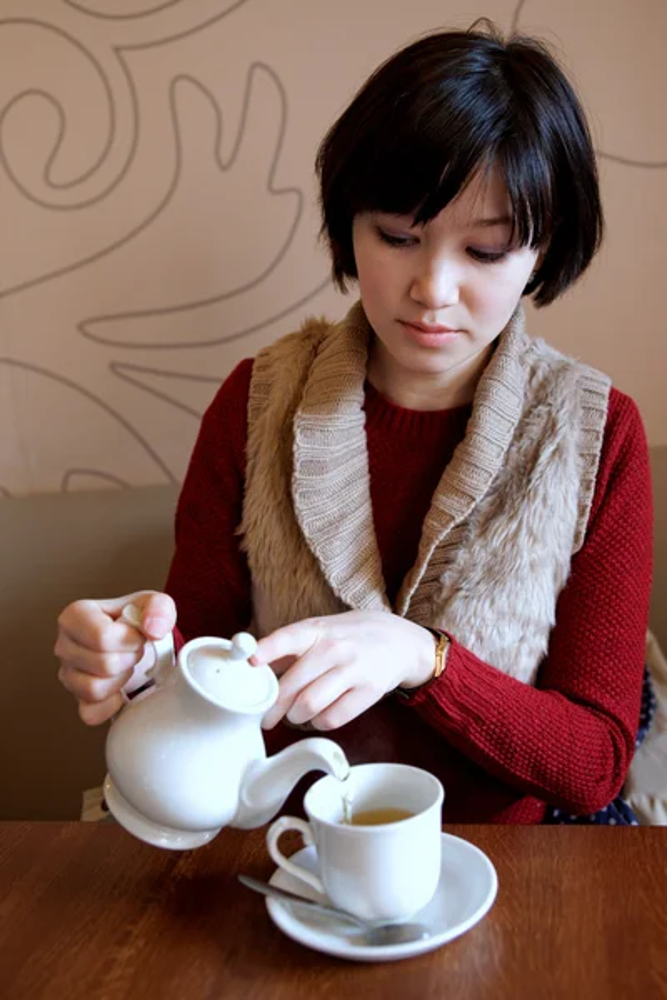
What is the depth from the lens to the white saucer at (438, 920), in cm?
71.8
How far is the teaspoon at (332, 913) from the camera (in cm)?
70.2
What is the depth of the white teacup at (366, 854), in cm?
68.1
